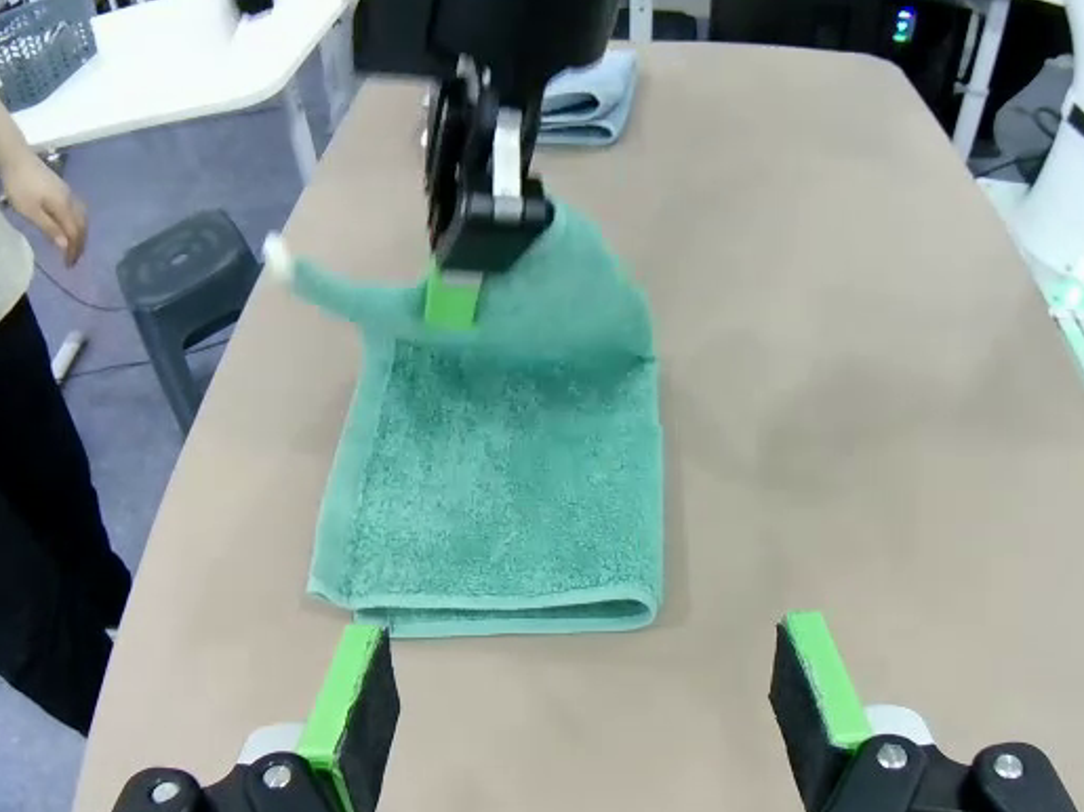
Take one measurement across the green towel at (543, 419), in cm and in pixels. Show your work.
Actual size: about 18.1 cm
Endpoints: (343, 431), (656, 413)
Size in pixels = sqrt((656 - 343)^2 + (431 - 413)^2) = 314 px
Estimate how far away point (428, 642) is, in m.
0.357
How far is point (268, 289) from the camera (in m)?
0.528
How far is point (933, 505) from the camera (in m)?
0.396
